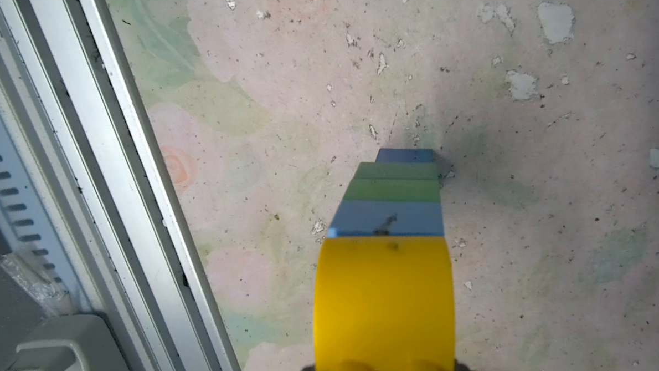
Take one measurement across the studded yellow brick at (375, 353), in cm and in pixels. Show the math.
Real size ≈ 3.1 cm
Edges: (314, 353), (454, 353)
Size in the image = 454 - 314 = 140 px
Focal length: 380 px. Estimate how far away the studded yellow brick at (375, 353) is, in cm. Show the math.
Depth = focal length · real size / size in the image = 380 · 3.1 / 140 = 8.4 cm
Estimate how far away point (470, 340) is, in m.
0.273
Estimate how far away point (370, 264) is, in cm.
8.8
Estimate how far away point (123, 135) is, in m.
0.240
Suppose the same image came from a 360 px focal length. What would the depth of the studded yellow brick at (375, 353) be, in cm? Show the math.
Depth = focal length · real size / size in the image = 360 · 3.1 / 140 = 8.0 cm
